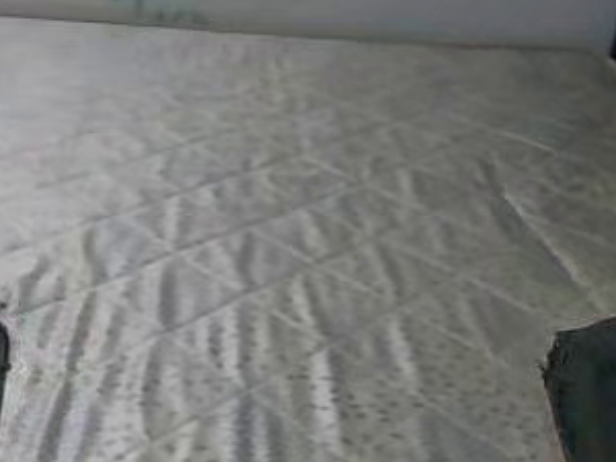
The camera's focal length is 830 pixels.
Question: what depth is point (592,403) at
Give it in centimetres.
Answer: 9.6cm

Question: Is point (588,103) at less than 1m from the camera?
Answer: Nope

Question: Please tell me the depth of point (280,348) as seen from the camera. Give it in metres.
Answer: 0.689m

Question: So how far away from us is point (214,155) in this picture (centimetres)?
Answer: 99.3cm

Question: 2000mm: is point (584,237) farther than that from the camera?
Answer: Nope

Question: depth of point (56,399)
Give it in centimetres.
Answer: 60.0cm

